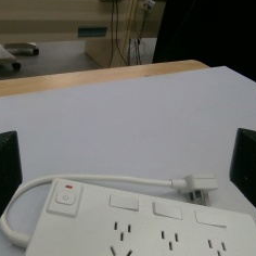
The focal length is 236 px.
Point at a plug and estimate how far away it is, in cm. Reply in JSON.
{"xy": [198, 185], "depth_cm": 25.9}
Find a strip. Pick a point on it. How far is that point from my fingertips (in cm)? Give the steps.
Where the fingertips would meet: pixel (121, 141), depth ≈ 11.4 cm
Strip: pixel (142, 223), depth ≈ 22.0 cm
Ahead = object depth - fingertip depth = 22.0 - 11.4 = 10.6 cm
Right of the fingertips ≈ 2.9 cm
Down from the fingertips ≈ 8.4 cm
Straight-line distance = √(ahead² + right² + down²) = √(10.6² + 2.9² + 8.4²) = 13.8 cm
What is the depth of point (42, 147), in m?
0.318
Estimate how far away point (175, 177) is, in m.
0.306
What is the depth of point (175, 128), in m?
0.393
